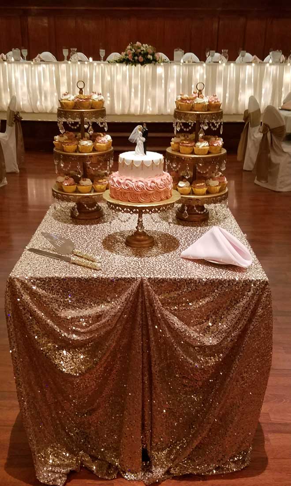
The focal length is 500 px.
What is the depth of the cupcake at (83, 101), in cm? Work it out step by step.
Opposite edges: (75, 102), (91, 102)
Physical size ≈ 7.7 cm
Size in the image = 91 - 75 = 16 px
Distance from the camera = focal length · physical size / size in the image = 500 · 7.7 / 16 = 240.6 cm
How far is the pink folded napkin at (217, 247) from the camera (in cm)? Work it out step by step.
Opposite edges: (182, 251), (252, 262)
Physical size ≈ 27.0 cm
Size in the image = √((252 - 182)² + (262 - 251)²) = 71 px
Distance from the camera = focal length · physical size / size in the image = 500 · 27.0 / 71 = 190.1 cm
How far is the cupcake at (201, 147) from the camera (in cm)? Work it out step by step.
Opposite edges: (202, 139), (202, 155)
Physical size ≈ 7.5 cm
Size in the image = 155 - 139 = 16 px
Distance from the camera = focal length · physical size / size in the image = 500 · 7.5 / 16 = 234.4 cm
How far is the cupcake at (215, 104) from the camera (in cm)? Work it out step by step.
Opposite edges: (214, 95), (214, 111)
Physical size ≈ 7.7 cm
Size in the image = 111 - 95 = 16 px
Distance from the camera = focal length · physical size / size in the image = 500 · 7.7 / 16 = 240.6 cm
